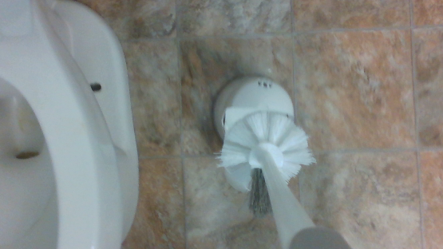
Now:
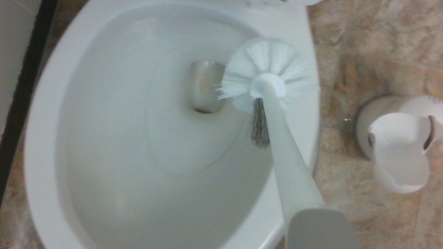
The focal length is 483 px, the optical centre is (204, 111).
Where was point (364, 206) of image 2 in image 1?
[243, 205]
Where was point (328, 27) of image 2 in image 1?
[157, 15]
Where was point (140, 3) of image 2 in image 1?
out of view
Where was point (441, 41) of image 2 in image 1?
[279, 2]
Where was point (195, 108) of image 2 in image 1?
[17, 154]
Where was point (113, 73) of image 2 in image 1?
out of view
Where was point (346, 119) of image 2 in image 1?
[202, 115]
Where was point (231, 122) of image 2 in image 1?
[51, 166]
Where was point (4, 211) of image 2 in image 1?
out of view
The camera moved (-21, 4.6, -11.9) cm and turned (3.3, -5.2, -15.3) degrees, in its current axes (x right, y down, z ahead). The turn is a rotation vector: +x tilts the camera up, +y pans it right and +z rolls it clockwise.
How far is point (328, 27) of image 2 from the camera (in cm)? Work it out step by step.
Match in image 1: (157, 15)
Lens distortion: small
With the camera's turn undone = (157, 15) rotated by (-3.3, 5.2, 15.3) degrees = (224, 40)
Shift in x = 224 − 328 = -104 px
Pixels from centre = 224 − 204 = 20 px
Depth = (focal length × move right − pixels from centre × move ahead) / shift = (483 × (-21) − 20 × (-11.9)) / (-104) = (-10143 − (-238)) / (-104) = -9905 / (-104) = 95.2 cm
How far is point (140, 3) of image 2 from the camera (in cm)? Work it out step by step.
Match in image 1: out of view, so can't triangulate
Depth ≈ 63.3 cm
